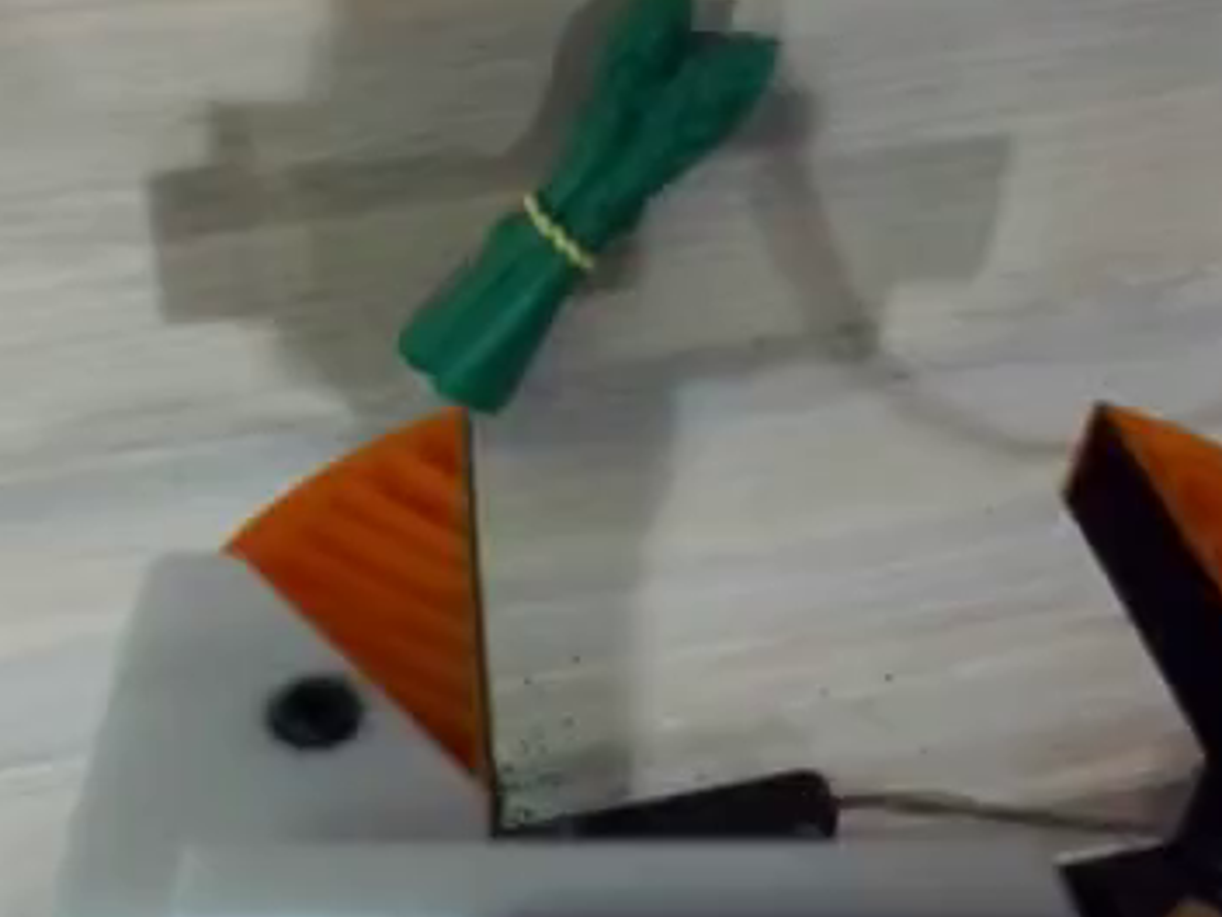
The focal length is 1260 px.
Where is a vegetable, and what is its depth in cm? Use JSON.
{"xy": [588, 192], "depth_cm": 24.8}
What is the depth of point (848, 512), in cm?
32.7
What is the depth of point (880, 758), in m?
0.378
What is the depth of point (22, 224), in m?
0.254
